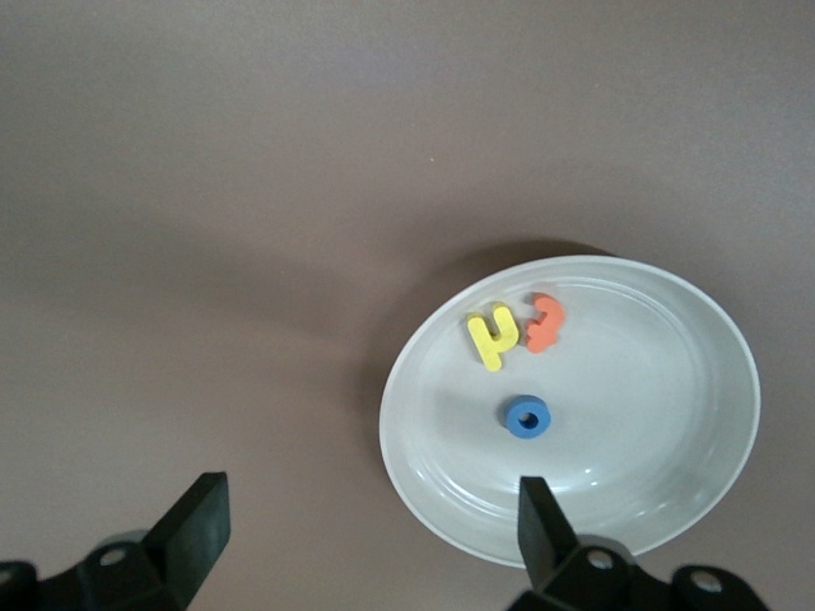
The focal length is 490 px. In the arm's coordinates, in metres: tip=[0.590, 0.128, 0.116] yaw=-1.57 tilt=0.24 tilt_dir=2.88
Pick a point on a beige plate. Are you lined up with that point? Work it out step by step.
Beige plate: pixel (662, 421)
Spot straight below the gripper: (398, 363)
Offset right in the picture ≈ 0.147 m
Offset up in the picture ≈ -0.046 m
Picture right, in the arm's axes = (cos(yaw), sin(yaw)) = (cos(-1.57), sin(-1.57)) = (0.001, -1.000)
Picture up, in the arm's axes = (-sin(yaw), cos(yaw)) = (1.000, 0.001)
Move = offset right × picture right + offset up × picture up = 0.147 × (0.001, -1.000) + (-0.046) × (1.000, 0.001) = (-0.046, -0.147) m
Target = tip + move = (0.590, 0.128) + (-0.046, -0.147) = (0.544, -0.019) m
Distance to move = √((-0.046)² + (-0.147)²) = 0.154 m
Lined up (within 0.02 m)? 0.154 ≥ 0.02, so no
